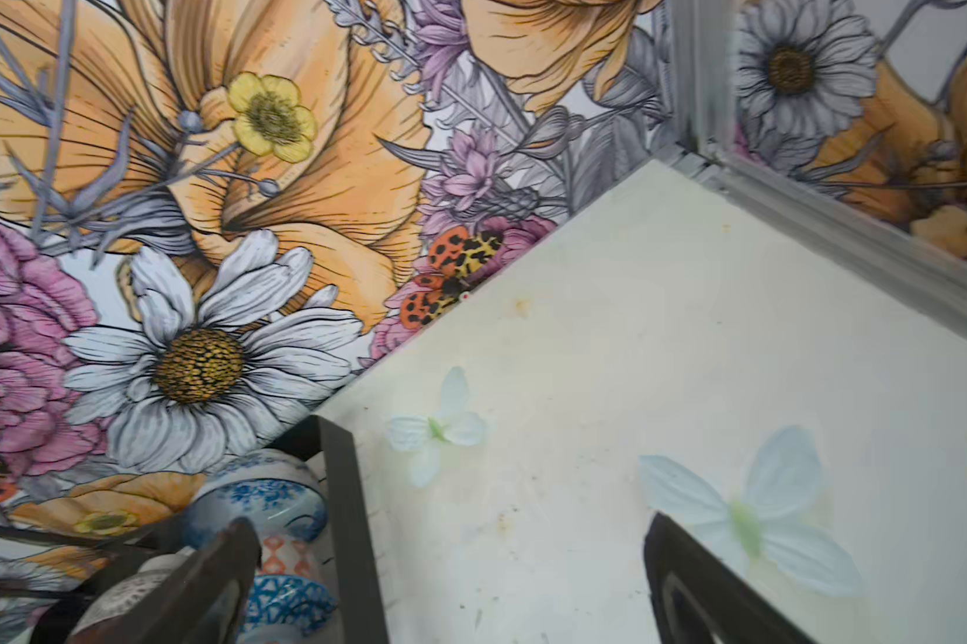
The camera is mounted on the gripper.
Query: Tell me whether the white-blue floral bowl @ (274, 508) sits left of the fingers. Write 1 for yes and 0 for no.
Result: 1
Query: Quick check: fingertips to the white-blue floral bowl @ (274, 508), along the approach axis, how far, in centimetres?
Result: 20.1
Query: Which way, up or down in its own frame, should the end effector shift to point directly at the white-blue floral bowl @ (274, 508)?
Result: down
